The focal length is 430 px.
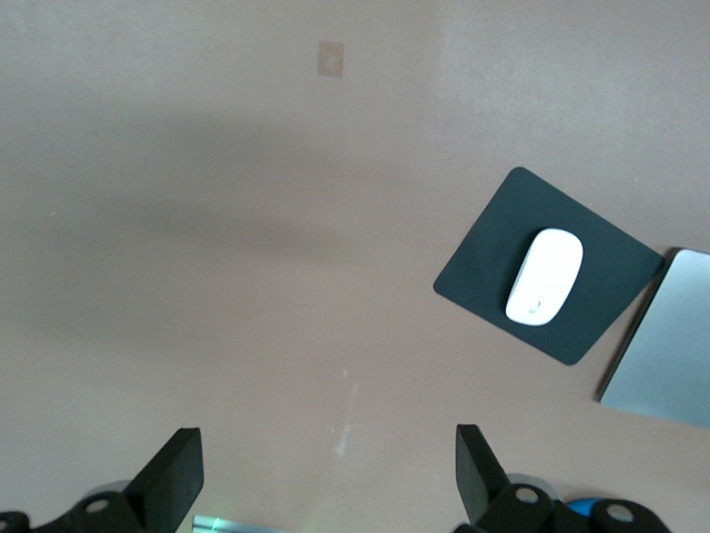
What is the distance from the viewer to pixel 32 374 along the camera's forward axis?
1.805 feet

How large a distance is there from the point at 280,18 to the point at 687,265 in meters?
0.488

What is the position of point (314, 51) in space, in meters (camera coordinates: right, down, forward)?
(-0.042, -0.208, 0.406)

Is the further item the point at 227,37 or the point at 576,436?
the point at 576,436

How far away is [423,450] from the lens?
573 mm

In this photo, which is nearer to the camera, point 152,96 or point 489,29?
point 489,29

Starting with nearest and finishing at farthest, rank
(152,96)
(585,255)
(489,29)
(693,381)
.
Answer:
(489,29) < (152,96) < (585,255) < (693,381)

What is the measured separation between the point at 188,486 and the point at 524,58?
1.422 feet

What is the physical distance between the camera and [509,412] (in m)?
0.545

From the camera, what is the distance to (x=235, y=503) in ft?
2.039

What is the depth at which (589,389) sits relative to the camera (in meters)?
0.530

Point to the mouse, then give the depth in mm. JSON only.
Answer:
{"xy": [545, 277], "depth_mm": 457}

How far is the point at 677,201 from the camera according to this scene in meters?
0.445

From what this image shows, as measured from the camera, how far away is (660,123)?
0.419 meters

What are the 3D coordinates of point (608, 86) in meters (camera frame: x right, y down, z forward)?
(0.240, -0.178, 0.408)

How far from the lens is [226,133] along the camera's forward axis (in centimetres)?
43.6

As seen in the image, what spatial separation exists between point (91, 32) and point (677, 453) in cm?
83.2

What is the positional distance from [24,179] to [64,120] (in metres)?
0.084
